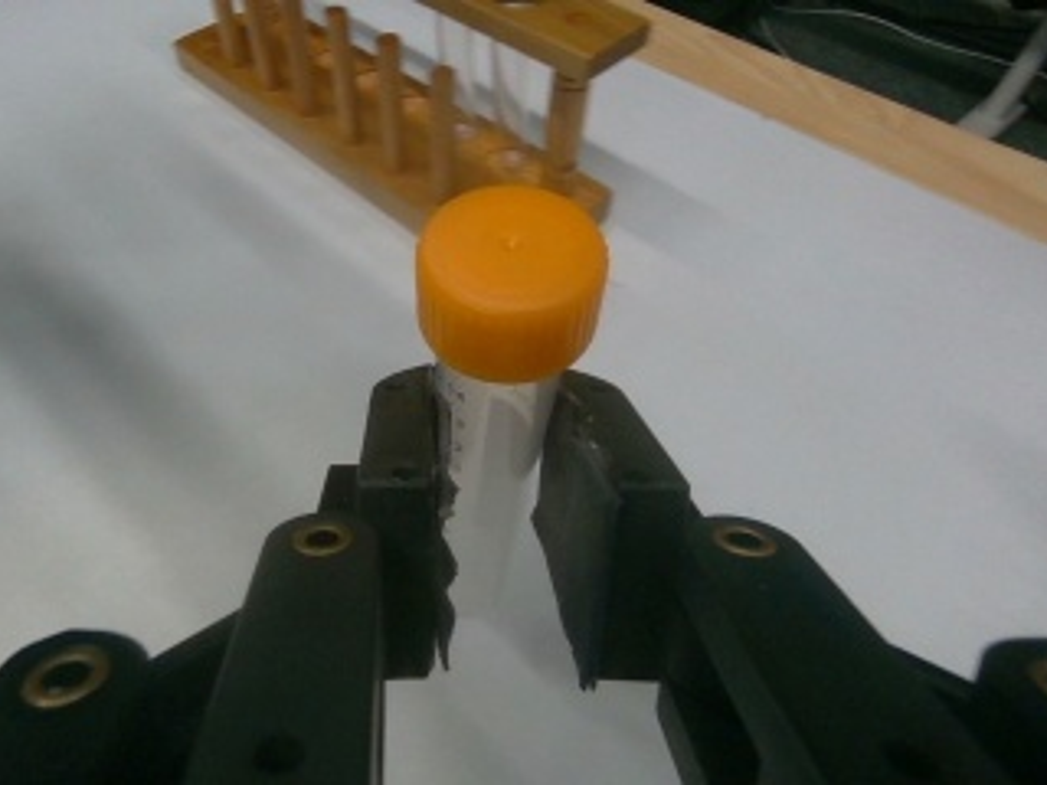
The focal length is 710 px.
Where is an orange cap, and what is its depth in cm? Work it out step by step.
Pixel: (512, 246)
Endpoints: (512, 188), (512, 381)
Apparent span = 381 - 188 = 193 px
Real span ~ 1.8 cm
Depth = focal length * real span / apparent span = 710 * 1.8 / 193 = 6.6 cm
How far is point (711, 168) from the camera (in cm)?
32.7
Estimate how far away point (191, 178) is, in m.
0.329
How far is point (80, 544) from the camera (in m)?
0.221
